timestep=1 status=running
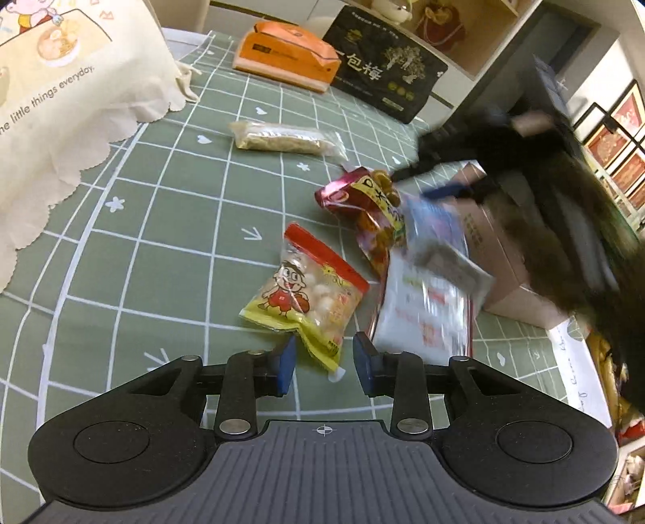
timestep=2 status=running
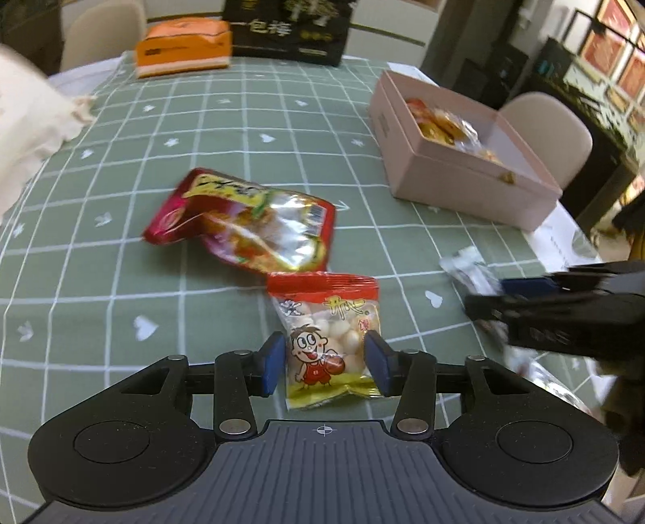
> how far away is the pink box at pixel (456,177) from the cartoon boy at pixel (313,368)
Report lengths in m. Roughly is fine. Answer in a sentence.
The segment joining the cartoon boy at pixel (313,368) and the pink box at pixel (456,177) has a length of 0.21 m.
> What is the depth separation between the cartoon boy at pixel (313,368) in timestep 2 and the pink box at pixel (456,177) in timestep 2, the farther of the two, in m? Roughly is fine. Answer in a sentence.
From the viewpoint, the pink box at pixel (456,177) in timestep 2 is farther than the cartoon boy at pixel (313,368) in timestep 2 by approximately 0.11 m.
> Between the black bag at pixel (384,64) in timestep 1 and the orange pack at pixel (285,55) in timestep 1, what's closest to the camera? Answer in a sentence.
Between the orange pack at pixel (285,55) in timestep 1 and the black bag at pixel (384,64) in timestep 1, the nearer to the camera turns out to be the orange pack.
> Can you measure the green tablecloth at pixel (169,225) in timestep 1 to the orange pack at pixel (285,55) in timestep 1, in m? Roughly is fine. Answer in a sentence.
Taking depth into account, the green tablecloth at pixel (169,225) in timestep 1 and the orange pack at pixel (285,55) in timestep 1 are 0.34 m apart.
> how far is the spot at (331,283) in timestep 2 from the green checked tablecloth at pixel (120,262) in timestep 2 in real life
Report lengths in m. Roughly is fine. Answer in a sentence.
Taking depth into account, the green checked tablecloth at pixel (120,262) in timestep 2 and the spot at (331,283) in timestep 2 are 0.15 m apart.
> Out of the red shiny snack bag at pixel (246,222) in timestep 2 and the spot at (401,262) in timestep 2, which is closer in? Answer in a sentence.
Of the red shiny snack bag at pixel (246,222) in timestep 2 and the spot at (401,262) in timestep 2, the camera is closer to the red shiny snack bag at pixel (246,222) in timestep 2.
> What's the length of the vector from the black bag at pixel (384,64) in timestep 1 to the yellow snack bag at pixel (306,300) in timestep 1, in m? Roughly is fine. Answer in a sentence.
The vector from the black bag at pixel (384,64) in timestep 1 to the yellow snack bag at pixel (306,300) in timestep 1 has a length of 0.51 m.
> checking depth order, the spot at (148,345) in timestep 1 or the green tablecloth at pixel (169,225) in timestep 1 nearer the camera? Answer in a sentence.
The spot at (148,345) in timestep 1 and the green tablecloth at pixel (169,225) in timestep 1 differ in depth, and the closer of them is the spot at (148,345) in timestep 1.
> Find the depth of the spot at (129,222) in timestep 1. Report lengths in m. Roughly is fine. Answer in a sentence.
The spot at (129,222) in timestep 1 lies at roughly 0.16 m from the camera.
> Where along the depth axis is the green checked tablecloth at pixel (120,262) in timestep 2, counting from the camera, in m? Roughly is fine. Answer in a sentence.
The camera sees the green checked tablecloth at pixel (120,262) in timestep 2 at a depth of 0.18 m.
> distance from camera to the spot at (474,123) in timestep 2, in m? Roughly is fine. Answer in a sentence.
The depth of the spot at (474,123) in timestep 2 is 0.38 m.
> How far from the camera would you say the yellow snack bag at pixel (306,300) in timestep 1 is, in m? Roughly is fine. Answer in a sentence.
The camera sees the yellow snack bag at pixel (306,300) in timestep 1 at a depth of 0.18 m.
